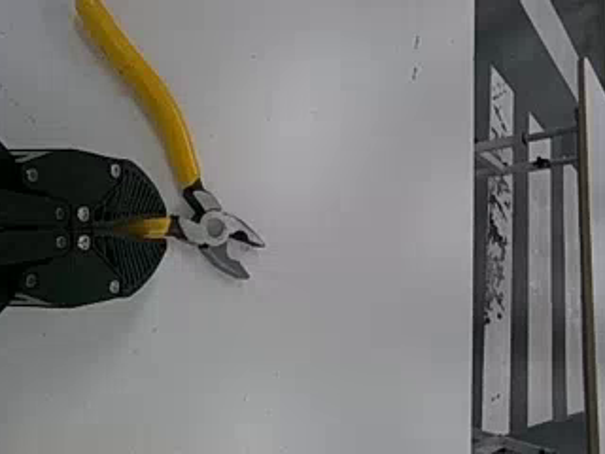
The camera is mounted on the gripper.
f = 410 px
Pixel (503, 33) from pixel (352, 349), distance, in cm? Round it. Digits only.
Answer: 329
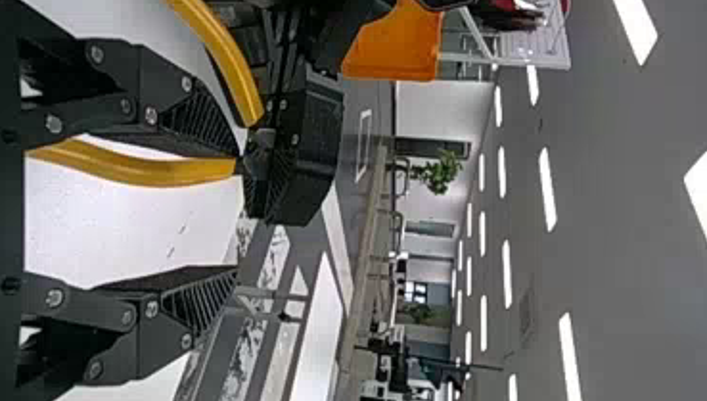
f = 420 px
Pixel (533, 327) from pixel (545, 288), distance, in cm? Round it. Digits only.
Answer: 68
